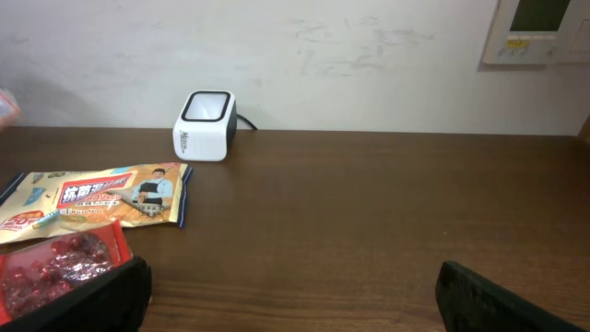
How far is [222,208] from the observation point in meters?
0.399

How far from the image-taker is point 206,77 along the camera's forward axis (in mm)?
587

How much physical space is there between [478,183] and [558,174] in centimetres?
15.1

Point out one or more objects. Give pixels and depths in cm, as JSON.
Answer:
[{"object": "white barcode scanner", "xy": [205, 112], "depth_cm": 51.3}]

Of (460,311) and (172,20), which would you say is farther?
(172,20)

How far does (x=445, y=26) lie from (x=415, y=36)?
2.11 inches

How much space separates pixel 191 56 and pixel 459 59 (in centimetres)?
50.5

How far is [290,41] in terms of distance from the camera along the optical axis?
21.62 inches

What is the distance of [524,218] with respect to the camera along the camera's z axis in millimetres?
386

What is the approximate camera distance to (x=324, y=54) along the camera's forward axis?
1.831ft

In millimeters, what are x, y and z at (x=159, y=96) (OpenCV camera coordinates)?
(-272, -141, 608)

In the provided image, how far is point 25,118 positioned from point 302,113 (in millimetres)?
599

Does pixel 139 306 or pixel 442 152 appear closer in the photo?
pixel 139 306

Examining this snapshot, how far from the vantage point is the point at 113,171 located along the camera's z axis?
1.318 ft

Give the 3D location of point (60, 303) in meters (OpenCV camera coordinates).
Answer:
(-0.050, 0.030, 0.064)

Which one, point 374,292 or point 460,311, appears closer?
point 460,311

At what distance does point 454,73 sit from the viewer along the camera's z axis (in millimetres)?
567

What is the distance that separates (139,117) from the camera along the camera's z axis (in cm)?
63.3
